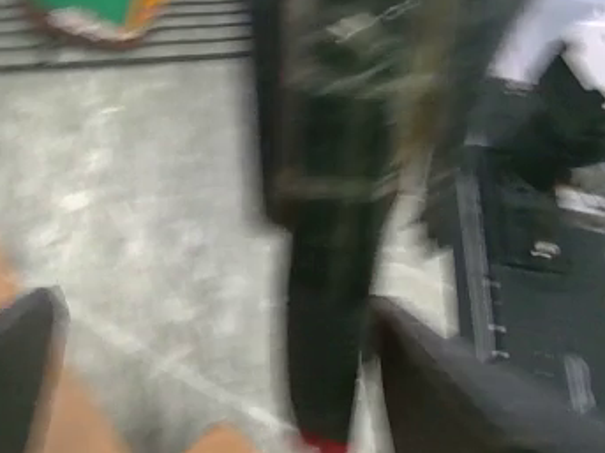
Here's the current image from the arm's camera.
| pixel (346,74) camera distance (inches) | 3.7 |
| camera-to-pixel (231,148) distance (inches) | 21.5 |
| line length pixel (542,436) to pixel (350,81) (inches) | 1.9 |
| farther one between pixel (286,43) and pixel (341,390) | pixel (341,390) |
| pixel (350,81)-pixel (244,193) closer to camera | pixel (350,81) |
